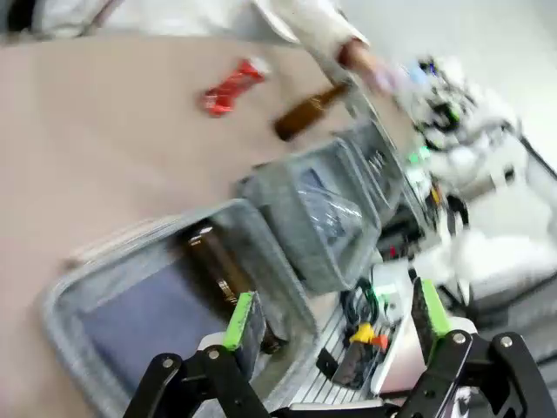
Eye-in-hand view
What's the z-distance of the point at column 281, row 355 from the camera in inches? Use a full sentence. Answer: The photo places the point at column 281, row 355 at a depth of 16.0 inches.
What's the z-distance of the point at column 135, row 307 from the camera in inches? Use a full sentence. Answer: The photo places the point at column 135, row 307 at a depth of 12.2 inches.
What's the z-distance of the point at column 430, row 69 from the camera in inches? Use a full sentence. Answer: The photo places the point at column 430, row 69 at a depth of 65.3 inches.
What's the z-distance of the point at column 521, row 111 from the camera in inches? Use a full sentence. Answer: The photo places the point at column 521, row 111 at a depth of 91.8 inches.
What's the z-distance of the point at column 113, row 313 from the camera in inches? Use a full sentence. Answer: The photo places the point at column 113, row 313 at a depth of 11.4 inches.
What's the z-distance of the point at column 109, row 30 from the camera in inches? Use a full sentence. Answer: The photo places the point at column 109, row 30 at a depth of 19.7 inches.
the depth at the point at column 403, row 372 in inches? Use a full sentence. Answer: The point at column 403, row 372 sits 32.4 inches from the camera.
Between the point at column 521, row 111 and the point at column 403, row 372, what's the distance in inches? Use a full sentence. Answer: The segment joining the point at column 521, row 111 and the point at column 403, row 372 has a length of 115.0 inches.
